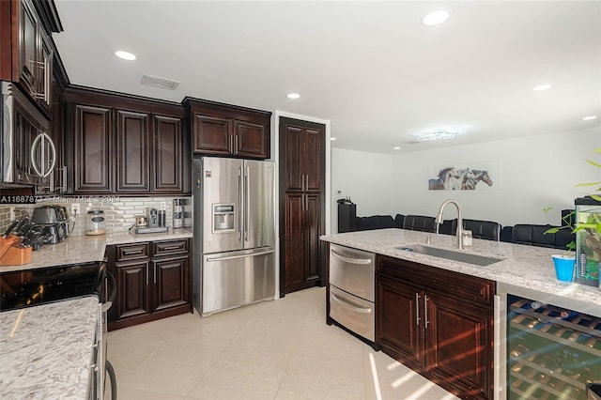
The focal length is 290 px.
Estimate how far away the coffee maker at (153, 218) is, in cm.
342.0
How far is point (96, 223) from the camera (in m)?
3.166
